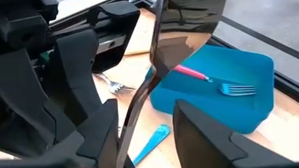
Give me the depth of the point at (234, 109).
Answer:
367 mm
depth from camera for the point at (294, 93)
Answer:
442 mm
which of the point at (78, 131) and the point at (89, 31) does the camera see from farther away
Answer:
the point at (89, 31)
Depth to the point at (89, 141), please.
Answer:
68 mm
